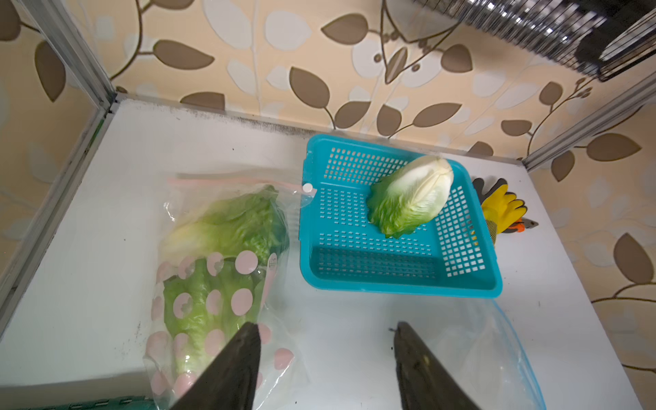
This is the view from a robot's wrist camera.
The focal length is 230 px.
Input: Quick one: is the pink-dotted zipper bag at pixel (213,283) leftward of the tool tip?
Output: yes
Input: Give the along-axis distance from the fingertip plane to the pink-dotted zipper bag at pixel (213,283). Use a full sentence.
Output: Depth-wise, along the approach, the pink-dotted zipper bag at pixel (213,283) lies in front of the fingers by 5.3 in.
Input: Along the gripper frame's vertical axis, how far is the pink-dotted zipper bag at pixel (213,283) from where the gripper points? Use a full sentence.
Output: The up/down move of the end effector in its own frame that lines it up with the pink-dotted zipper bag at pixel (213,283) is 4.3 in down.
